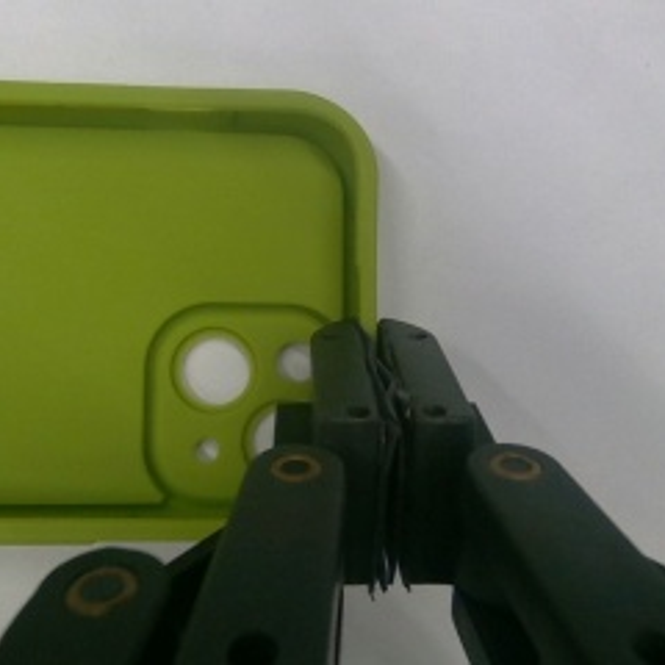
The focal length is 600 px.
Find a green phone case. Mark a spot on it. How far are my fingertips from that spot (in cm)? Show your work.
Where the fingertips would meet: at (362, 367), depth ≈ 11.2 cm
Green phone case: at (6, 239), depth ≈ 9.3 cm
Ahead = object depth − fingertip depth = 9.3 − 11.2 = -1.9 cm
Right of the fingertips ≈ -5.7 cm
Down from the fingertips ≈ -2.1 cm
Total distance = √(ahead² + right² + down²) = √((-1.9)² + (-5.7)² + (-2.1)²) = 6.4 cm
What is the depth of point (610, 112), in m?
0.122
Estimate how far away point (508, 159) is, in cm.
11.9
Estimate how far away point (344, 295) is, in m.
0.099
